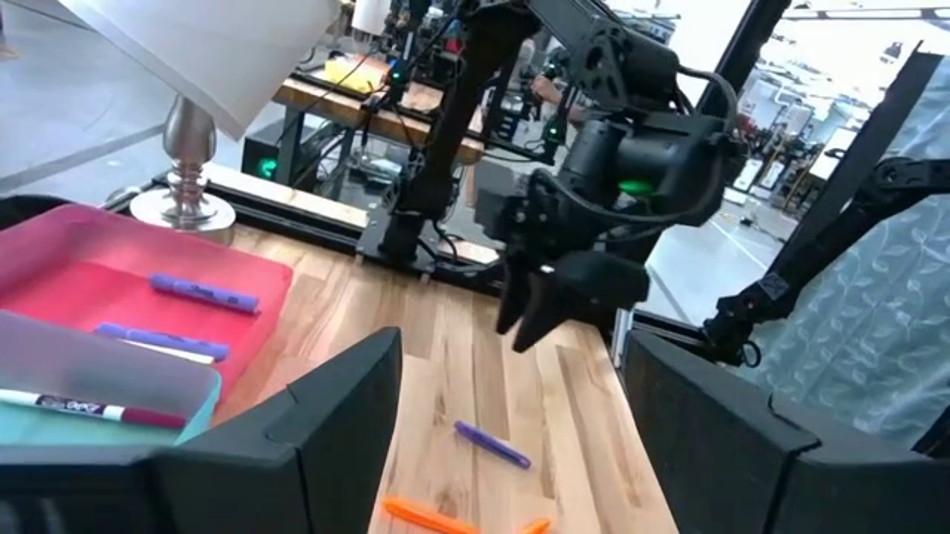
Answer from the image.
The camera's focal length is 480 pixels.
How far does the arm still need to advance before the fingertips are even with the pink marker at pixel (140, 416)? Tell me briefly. Approx. 23.4 cm.
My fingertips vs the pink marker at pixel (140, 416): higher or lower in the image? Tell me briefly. In the image, the fingertips appear higher than the pink marker at pixel (140, 416).
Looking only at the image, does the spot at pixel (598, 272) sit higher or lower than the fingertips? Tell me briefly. The spot at pixel (598, 272) is higher in the image.
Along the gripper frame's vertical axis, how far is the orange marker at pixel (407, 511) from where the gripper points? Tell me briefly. Move the gripper 27.8 cm down.
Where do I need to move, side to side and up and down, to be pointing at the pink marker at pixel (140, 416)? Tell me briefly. Shift 29.2 cm left and 19.4 cm down.
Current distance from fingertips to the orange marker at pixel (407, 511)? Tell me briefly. Close to 36.1 cm.
